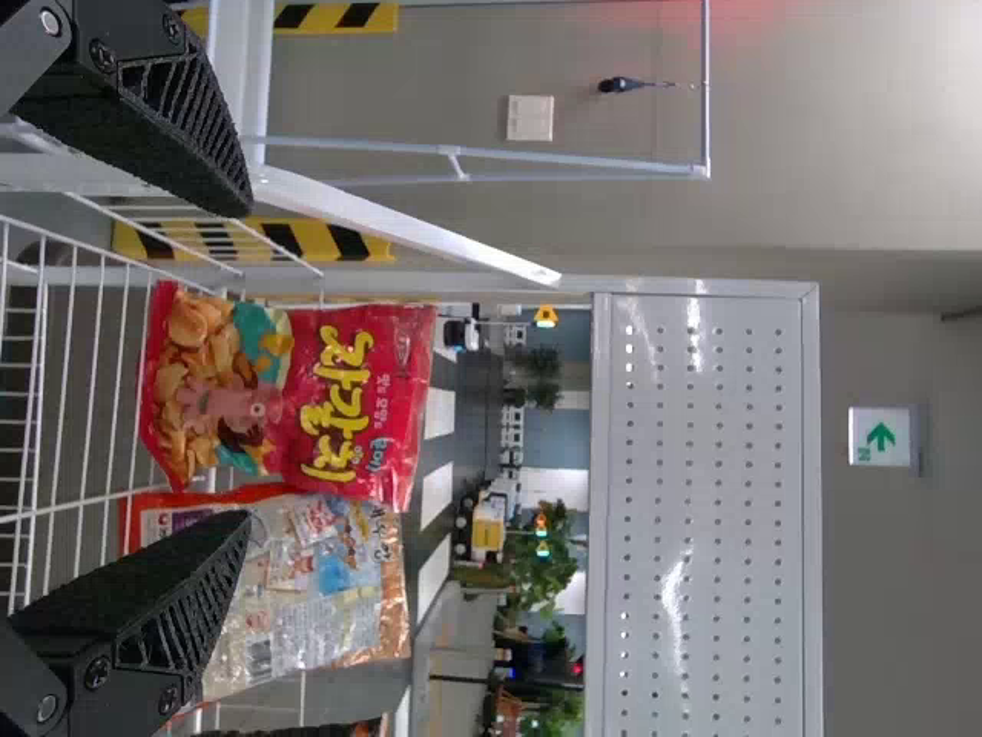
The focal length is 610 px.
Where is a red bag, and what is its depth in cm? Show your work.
Location: (304, 395)
Edges: (143, 384), (423, 409)
Size in the image = sqrt((423 - 143)^2 + (409 - 384)^2) = 281 px
True size: about 21.4 cm
Depth = focal length * true size / size in the image = 610 * 21.4 / 281 = 46.5 cm
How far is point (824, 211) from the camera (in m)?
1.48
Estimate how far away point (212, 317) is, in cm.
46.0
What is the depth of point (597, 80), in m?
1.56
